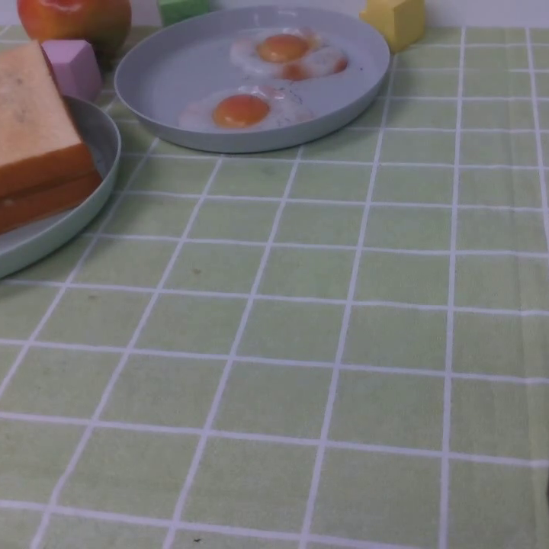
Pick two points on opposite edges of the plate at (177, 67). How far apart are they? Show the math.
Actual size: about 18.4 cm
Opposite edges: (118, 94), (389, 64)
Apparent size = sqrt((389 - 118)^2 + (94 - 64)^2) = 273 px
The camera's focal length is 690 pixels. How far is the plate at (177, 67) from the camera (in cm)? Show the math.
Depth = focal length * actual size / apparent size = 690 * 18.4 / 273 = 46.5 cm
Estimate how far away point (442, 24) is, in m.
0.540
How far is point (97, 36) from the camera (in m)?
0.499
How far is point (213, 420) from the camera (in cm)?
28.5
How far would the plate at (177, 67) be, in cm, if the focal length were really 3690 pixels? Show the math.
Depth = focal length * actual size / apparent size = 3690 * 18.4 / 273 = 248.7 cm
